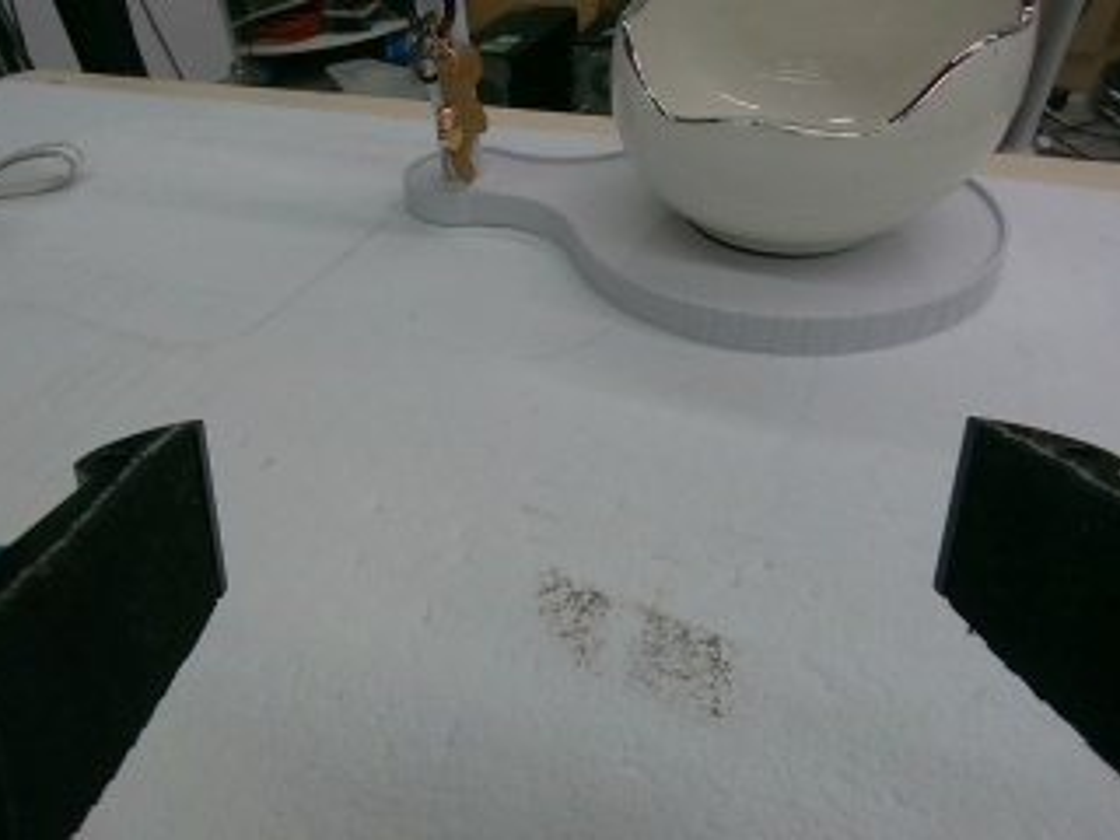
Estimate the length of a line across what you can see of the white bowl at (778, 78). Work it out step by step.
True size ≈ 12.2 cm
Opposite edges: (621, 127), (1006, 127)
Size in pixels = 1006 − 621 = 385 px
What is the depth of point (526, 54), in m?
1.620
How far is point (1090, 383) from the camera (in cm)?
23.7
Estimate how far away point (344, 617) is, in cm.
19.4
